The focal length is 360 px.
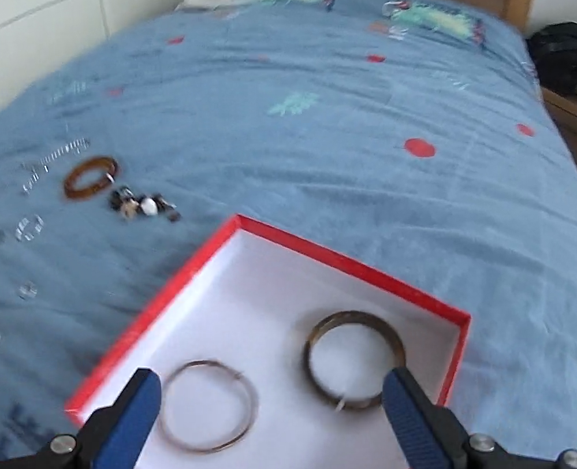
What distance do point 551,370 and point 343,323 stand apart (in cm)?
19.0

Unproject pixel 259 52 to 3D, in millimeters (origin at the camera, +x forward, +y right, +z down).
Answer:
(720, -59, -410)

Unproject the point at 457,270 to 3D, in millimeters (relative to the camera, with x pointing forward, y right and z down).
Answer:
(299, 156, 29)

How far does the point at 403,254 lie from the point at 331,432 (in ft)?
0.566

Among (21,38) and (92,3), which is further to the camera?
(92,3)

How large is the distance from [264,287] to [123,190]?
0.648 ft

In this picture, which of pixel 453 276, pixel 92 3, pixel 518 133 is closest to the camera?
pixel 453 276

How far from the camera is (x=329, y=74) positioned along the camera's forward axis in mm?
622

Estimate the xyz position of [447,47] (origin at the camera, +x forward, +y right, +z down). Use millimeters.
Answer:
(896, 484, -581)

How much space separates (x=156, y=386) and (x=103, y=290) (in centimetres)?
21.9

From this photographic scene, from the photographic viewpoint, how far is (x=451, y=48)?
35.02 inches

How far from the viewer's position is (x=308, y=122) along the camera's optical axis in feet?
1.584

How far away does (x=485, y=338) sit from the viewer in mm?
245

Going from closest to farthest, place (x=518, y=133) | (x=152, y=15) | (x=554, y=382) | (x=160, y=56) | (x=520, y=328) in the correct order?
(x=554, y=382)
(x=520, y=328)
(x=518, y=133)
(x=160, y=56)
(x=152, y=15)

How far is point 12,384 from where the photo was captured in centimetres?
21.4

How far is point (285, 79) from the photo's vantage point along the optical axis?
1.963ft

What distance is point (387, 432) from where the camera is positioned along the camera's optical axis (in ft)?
0.663

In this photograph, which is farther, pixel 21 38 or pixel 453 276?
pixel 21 38

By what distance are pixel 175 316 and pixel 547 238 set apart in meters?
0.402

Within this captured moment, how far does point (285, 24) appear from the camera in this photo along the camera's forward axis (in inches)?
36.59

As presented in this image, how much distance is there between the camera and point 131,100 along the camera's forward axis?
1.831 ft

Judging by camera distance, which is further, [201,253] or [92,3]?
[92,3]

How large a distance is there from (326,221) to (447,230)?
0.411ft
